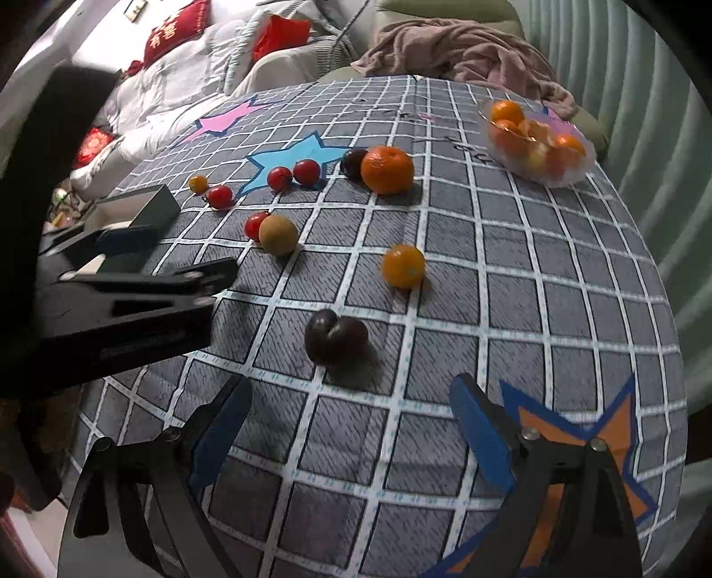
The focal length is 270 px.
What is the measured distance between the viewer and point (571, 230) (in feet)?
0.51

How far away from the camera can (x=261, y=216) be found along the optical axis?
0.17 m

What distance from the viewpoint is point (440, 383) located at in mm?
117

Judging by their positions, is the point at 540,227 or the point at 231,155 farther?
the point at 231,155

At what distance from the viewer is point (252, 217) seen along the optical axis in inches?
6.80

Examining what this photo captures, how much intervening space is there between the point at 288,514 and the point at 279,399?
56mm

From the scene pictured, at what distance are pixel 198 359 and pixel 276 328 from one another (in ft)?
0.17

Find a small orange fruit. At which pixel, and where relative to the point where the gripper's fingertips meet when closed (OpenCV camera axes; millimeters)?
(404, 266), offset (26, -56, 6)

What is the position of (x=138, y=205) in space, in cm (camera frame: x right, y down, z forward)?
(-24.0, -11.2, 22.8)

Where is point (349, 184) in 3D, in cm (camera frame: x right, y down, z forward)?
(0.0, -9.5, 20.5)

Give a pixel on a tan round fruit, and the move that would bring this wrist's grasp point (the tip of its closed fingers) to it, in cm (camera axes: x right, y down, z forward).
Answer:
[278,234], offset (-4.3, -7.8, 2.6)

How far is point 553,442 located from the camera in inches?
2.37

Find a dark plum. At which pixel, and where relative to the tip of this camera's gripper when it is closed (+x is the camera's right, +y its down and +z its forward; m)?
[336, 340], offset (-0.007, -0.021, -0.015)

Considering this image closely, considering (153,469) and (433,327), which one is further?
(433,327)

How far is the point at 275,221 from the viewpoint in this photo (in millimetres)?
157

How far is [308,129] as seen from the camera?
282mm

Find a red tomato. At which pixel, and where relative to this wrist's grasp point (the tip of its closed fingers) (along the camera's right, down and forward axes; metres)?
(255, 223), offset (-0.064, -0.090, 0.041)

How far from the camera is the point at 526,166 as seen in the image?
17.8cm

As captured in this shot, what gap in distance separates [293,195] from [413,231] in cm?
10.1

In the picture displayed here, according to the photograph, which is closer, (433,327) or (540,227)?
(433,327)

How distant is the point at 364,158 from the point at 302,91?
396 mm
